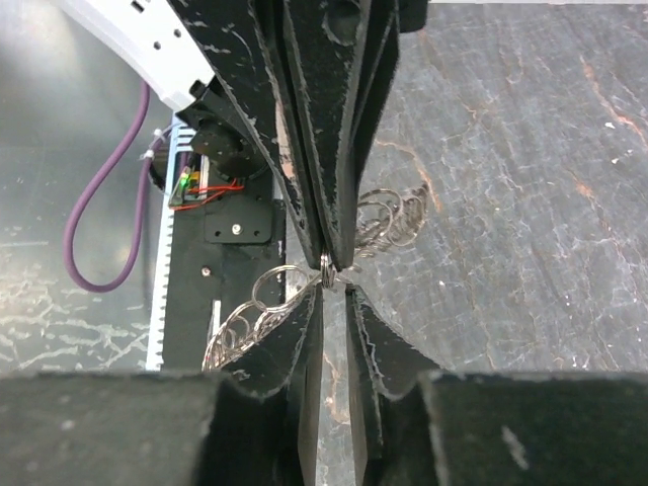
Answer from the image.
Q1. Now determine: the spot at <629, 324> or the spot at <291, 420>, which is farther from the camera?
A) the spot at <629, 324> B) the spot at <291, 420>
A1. A) the spot at <629, 324>

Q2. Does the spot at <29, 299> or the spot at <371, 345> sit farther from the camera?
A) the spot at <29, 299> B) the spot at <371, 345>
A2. A) the spot at <29, 299>

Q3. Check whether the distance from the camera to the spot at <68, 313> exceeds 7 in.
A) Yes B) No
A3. A) Yes

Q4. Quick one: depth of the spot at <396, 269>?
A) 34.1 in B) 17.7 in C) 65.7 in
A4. B) 17.7 in

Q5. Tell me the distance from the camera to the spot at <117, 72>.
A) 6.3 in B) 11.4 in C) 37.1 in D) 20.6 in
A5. D) 20.6 in

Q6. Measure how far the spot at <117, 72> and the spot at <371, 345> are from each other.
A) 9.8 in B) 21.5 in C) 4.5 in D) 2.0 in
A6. B) 21.5 in

